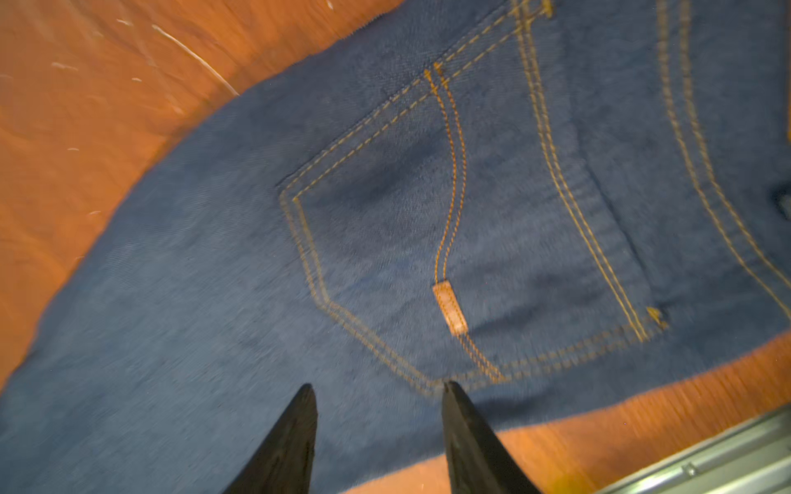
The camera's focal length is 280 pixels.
Should the jeans at (482,203) go left or right, in this view, to end up in line with the gripper?
Answer:
left
gripper needs to avoid the pocket — move left or right?
Answer:
left
